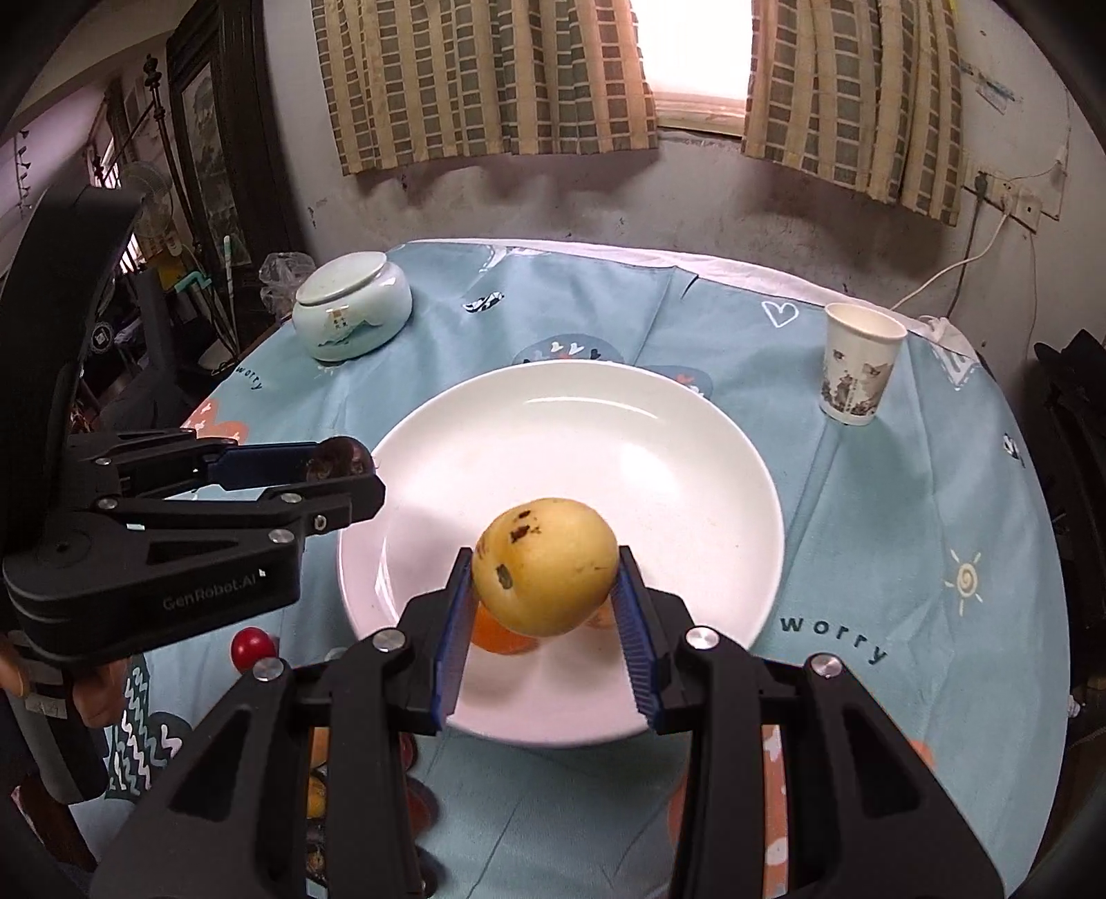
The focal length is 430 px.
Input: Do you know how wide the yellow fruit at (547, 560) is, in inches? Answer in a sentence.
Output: A gripper closing on the yellow fruit at (547, 560) needs an opening of about 1.4 inches.
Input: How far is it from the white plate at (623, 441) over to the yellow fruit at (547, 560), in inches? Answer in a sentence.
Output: The segment joining the white plate at (623, 441) and the yellow fruit at (547, 560) has a length of 7.9 inches.
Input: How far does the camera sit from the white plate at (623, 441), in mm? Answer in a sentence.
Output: The white plate at (623, 441) appears at a camera distance of 285 millimetres.
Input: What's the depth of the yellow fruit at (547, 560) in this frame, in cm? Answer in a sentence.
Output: In this image, the depth of the yellow fruit at (547, 560) is roughly 9.4 centimetres.
